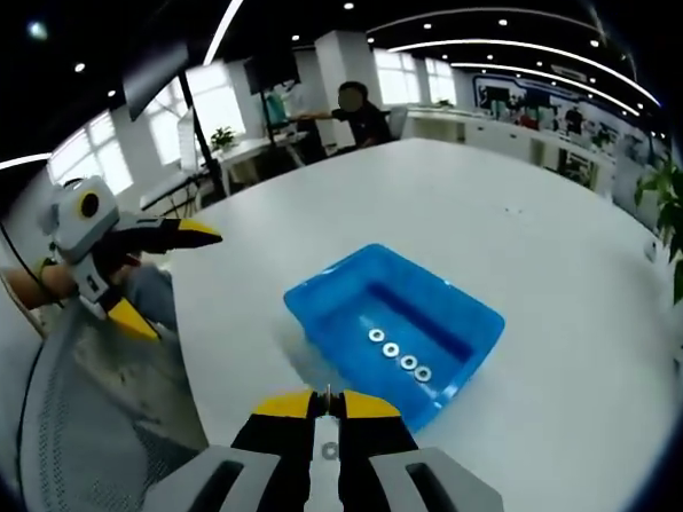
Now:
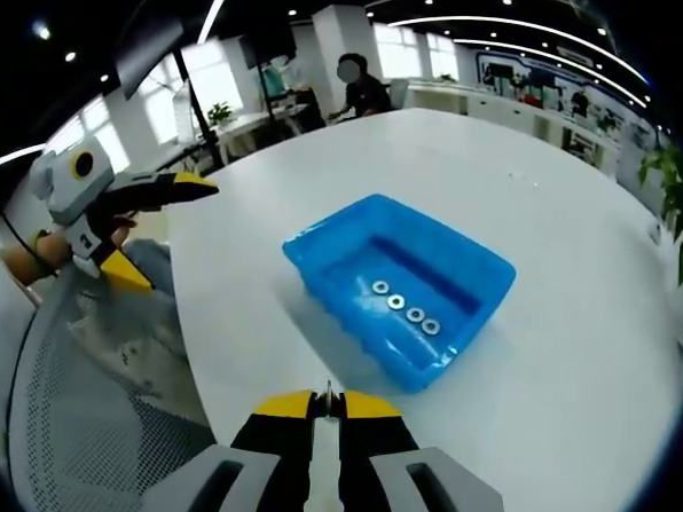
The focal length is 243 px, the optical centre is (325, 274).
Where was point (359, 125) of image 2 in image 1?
[358, 158]
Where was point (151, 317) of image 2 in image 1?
[155, 353]
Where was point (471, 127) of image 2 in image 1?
[468, 159]
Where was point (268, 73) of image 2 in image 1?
[271, 100]
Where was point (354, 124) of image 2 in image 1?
[354, 156]
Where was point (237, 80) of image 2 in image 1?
[240, 104]
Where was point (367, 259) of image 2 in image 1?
[364, 307]
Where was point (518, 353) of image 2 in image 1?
[506, 395]
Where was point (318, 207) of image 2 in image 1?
[317, 250]
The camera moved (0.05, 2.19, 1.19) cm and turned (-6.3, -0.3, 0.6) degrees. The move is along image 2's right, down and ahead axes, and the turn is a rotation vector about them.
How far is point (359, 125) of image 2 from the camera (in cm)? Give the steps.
In image 1: (358, 158)
Lens distortion: too large to triangulate
Depth by eye ≈ 72.3 cm
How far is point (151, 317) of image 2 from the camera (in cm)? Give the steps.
In image 1: (155, 353)
Lens distortion: too large to triangulate
Depth by eye ≈ 24.0 cm
